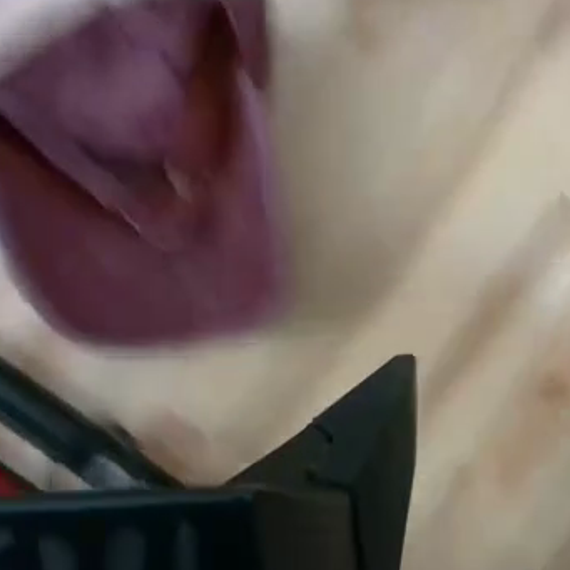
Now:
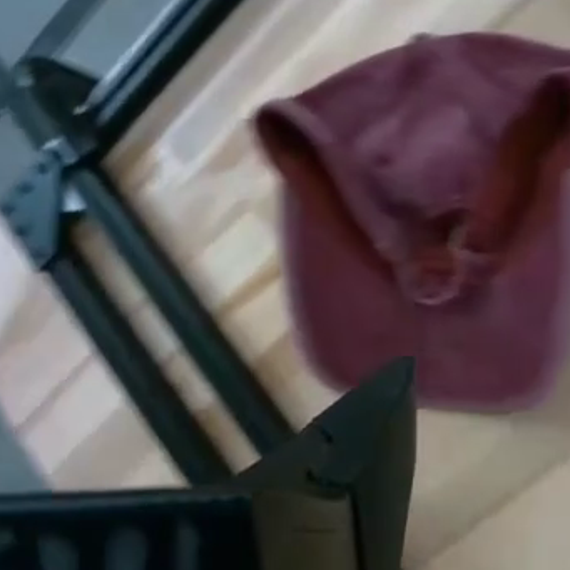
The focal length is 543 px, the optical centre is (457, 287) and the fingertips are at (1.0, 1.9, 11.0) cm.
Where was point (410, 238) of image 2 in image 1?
[132, 187]
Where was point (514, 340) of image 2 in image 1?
[252, 259]
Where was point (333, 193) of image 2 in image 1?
[40, 160]
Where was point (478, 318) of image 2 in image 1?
[214, 248]
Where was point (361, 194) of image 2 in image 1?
[70, 155]
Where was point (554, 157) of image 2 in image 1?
[239, 83]
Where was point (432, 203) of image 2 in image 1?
[141, 147]
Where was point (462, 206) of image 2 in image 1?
[170, 144]
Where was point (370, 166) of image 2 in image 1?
[69, 124]
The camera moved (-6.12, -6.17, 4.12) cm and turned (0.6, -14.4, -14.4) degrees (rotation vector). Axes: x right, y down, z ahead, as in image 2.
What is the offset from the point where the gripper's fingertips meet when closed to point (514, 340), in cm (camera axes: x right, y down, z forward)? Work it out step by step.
Match in image 1: (252, 259)
Lens distortion: small
Corrected for the turn = (252, 259) rotated by (-0.6, 14.4, 14.4) degrees = (408, 235)
Parallax in x = 408 - 514 = -106 px
Pixels from centre = 408 - 457 = -49 px
Depth = (focal length * move right - pixels from centre * move ahead) / parallax = (543 * (-6.12) - (-49) * 4.12) / (-106) = (-3323.16 - (-201.88)) / (-106) = -3121.28 / (-106) = 29.4 cm
Right of the camera = (x - centre x) * depth / focal length = (514 - 457) * 29.4 / 543 = 3.1 cm
Down from the camera = (y - centre y) * depth / focal length = (340 - 287) * 29.4 / 543 = 2.9 cm
Offset = (right, down, depth) - fingertips = (3.1, 2.9, 29.4) - (1.0, 1.9, 11.0) = (2.1, 1.0, 18.4) cm
Would closing now pinch that exact spot? no
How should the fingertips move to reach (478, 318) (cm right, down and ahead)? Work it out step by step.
Match in image 1: (214, 248)
Lens distortion: small
Corrected for the turn = (214, 248) rotated by (-0.6, 14.4, 14.4) degrees = (378, 218)
Parallax in x = 378 - 478 = -100 px
Pixels from centre = 378 - 457 = -79 px
Depth = (focal length * move right - pixels from centre * move ahead) / parallax = (543 * (-6.12) - (-79) * 4.12) / (-100) = (-3323.16 - (-325.48)) / (-100) = -2997.68 / (-100) = 30.0 cm
Right of the camera = (x - centre x) * depth / focal length = (478 - 457) * 30.0 / 543 = 1.2 cm
Down from the camera = (y - centre y) * depth / focal length = (318 - 287) * 30.0 / 543 = 1.7 cm
Offset = (right, down, depth) - fingertips = (1.2, 1.7, 30.0) - (1.0, 1.9, 11.0) = (0.2, -0.2, 19.0) cm
Would closing now pinch that exact spot? no
